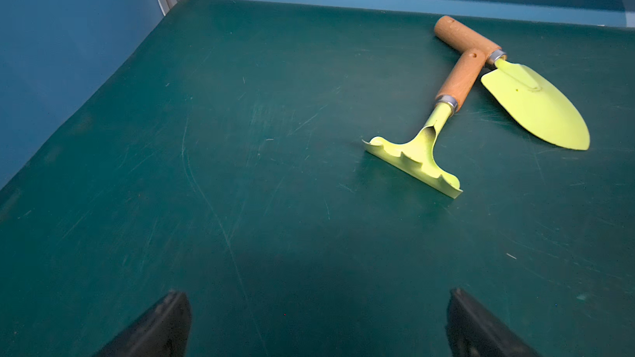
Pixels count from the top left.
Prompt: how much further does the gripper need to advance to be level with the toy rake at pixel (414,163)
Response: 9.2 cm from the fingertips.

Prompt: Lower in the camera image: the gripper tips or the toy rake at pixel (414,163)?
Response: In the camera image, the gripper tips appear lower than the toy rake at pixel (414,163).

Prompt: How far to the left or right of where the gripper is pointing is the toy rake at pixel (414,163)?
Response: 6.6 cm to the right, roughly.

